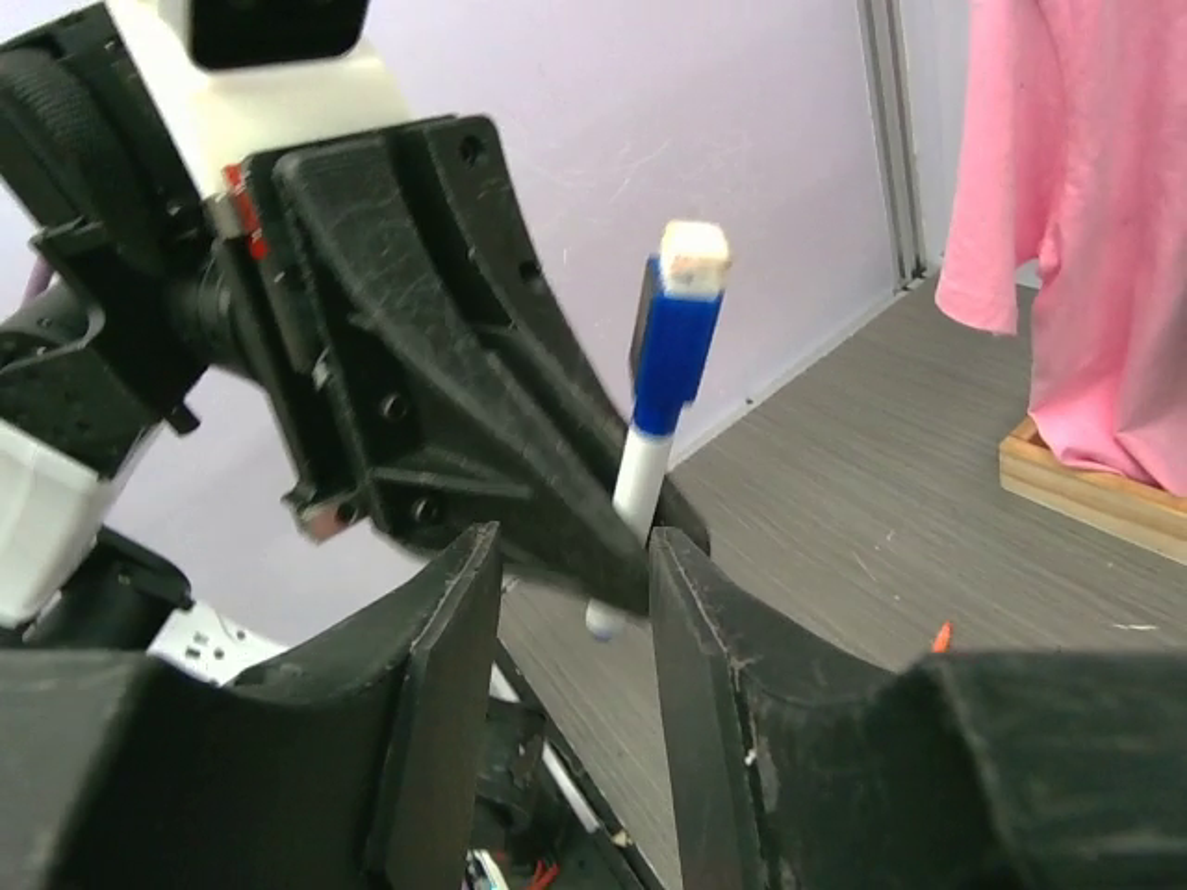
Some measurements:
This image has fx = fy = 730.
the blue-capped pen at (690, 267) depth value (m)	0.115
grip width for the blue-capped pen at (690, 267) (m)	0.011
